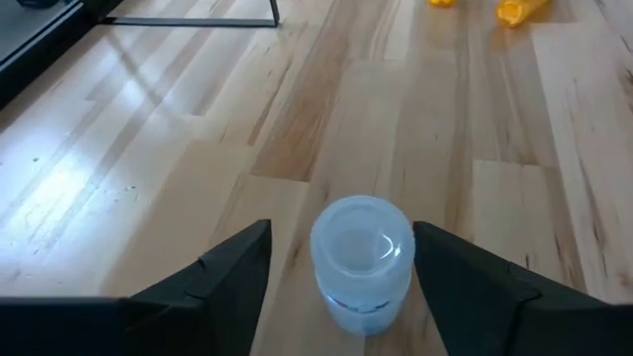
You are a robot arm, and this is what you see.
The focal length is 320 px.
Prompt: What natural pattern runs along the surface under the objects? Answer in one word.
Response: Grain

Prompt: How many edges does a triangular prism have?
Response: A triangular prism has nine edges.

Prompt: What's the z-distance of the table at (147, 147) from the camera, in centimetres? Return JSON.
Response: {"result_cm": 22.2}

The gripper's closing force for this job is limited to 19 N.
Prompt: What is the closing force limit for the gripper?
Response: The closing force limit is 19 N.

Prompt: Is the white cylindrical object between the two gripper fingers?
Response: Yes, it is.

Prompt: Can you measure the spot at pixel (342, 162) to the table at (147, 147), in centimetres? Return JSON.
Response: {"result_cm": 13.7}

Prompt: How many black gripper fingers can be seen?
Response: Two black gripper fingers can be seen.

